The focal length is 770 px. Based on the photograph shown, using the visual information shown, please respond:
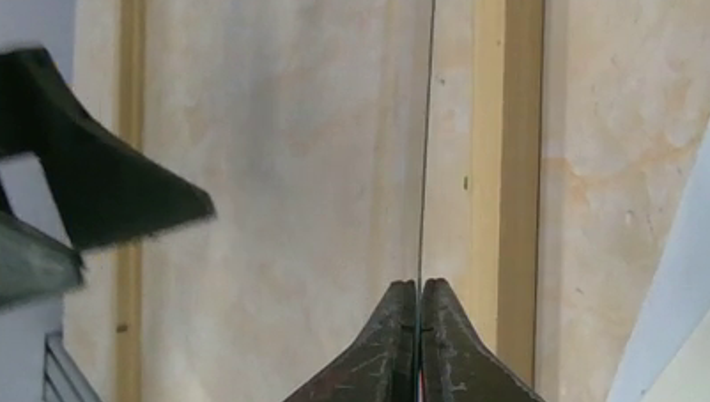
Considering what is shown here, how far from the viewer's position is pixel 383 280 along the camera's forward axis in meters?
0.298

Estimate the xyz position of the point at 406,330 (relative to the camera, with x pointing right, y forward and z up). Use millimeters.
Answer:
(8, 114, -19)

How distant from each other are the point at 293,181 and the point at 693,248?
215 mm

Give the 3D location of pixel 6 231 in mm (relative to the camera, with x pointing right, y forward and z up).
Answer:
(-113, 264, -10)

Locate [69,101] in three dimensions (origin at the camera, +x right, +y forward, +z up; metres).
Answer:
(-0.131, 0.371, 0.046)

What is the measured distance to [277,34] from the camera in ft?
1.232

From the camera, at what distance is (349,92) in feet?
1.043

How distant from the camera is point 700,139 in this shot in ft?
0.583

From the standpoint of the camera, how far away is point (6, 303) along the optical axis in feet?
0.883

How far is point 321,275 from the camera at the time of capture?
34.0 cm

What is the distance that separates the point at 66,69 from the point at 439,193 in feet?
2.020

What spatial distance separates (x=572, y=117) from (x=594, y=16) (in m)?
0.029

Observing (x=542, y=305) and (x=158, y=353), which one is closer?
(x=542, y=305)

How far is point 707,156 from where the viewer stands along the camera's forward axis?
173 millimetres

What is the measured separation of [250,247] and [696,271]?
26.4 cm

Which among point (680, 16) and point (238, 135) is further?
point (238, 135)

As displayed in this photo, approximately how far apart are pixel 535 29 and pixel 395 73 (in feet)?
0.255

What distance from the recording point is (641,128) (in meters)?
0.193

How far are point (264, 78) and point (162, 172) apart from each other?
0.239 ft

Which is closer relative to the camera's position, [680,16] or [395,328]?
[395,328]

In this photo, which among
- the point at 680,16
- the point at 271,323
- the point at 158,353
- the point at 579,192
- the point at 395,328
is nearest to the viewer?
the point at 395,328

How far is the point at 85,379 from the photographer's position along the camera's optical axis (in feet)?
2.276

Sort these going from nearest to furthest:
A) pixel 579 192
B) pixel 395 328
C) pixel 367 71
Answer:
pixel 395 328 < pixel 579 192 < pixel 367 71
